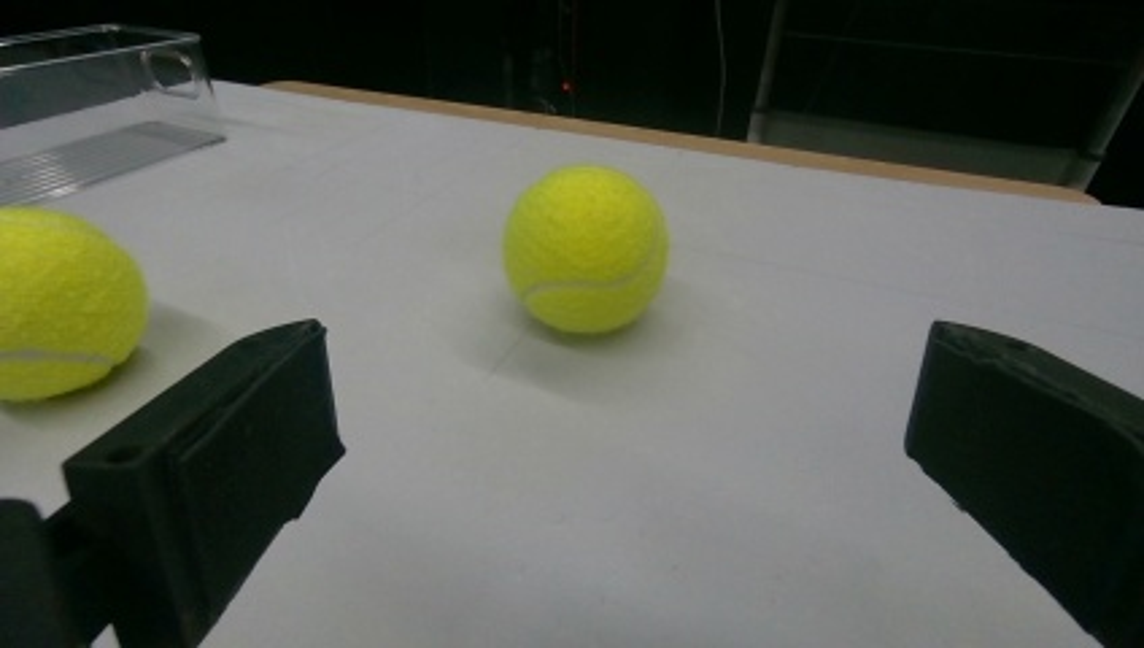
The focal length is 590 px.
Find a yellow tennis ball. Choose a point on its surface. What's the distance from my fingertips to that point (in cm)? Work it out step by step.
Where the fingertips would meet: pixel (617, 368), depth ≈ 11.2 cm
Yellow tennis ball: pixel (74, 290), depth ≈ 18.7 cm
Forward = object depth − fingertip depth = 18.7 − 11.2 = 7.5 cm
Right of the fingertips ≈ -16.9 cm
Down from the fingertips ≈ -2.0 cm
Straight-line distance = √(forward² + right² + down²) = √(7.5² + (-16.9)² + (-2.0)²) = 18.6 cm
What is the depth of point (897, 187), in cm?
38.1
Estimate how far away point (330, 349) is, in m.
0.24
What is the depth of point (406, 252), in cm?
30.2
